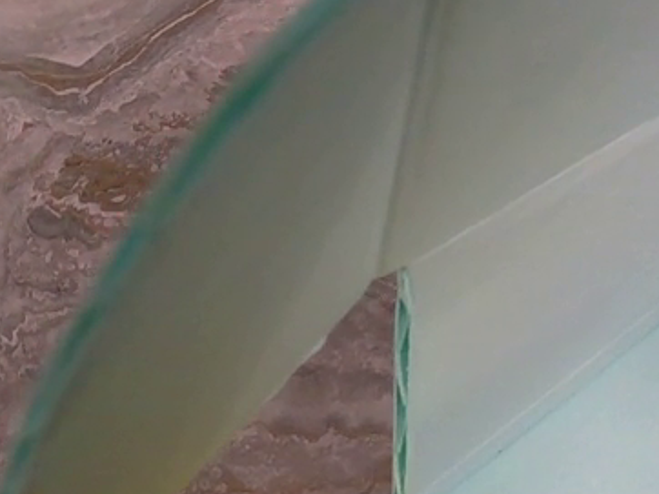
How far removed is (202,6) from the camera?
0.979 ft

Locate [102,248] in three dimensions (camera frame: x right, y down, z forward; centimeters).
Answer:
(-7.6, 0.1, 24.7)

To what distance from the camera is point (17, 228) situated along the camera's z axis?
253 mm

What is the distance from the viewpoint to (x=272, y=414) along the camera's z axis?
21.5 centimetres

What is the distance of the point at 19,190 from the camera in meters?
0.260

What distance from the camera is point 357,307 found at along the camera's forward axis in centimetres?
23.0

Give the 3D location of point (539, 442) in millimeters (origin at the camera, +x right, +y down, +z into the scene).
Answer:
(61, 56, 199)

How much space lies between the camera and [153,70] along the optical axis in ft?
0.930

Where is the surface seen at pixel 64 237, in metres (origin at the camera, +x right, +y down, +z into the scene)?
(-0.089, -0.003, 0.250)

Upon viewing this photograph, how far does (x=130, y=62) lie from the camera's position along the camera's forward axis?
0.286 m

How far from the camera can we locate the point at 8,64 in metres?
0.289

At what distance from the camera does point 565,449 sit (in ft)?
0.648
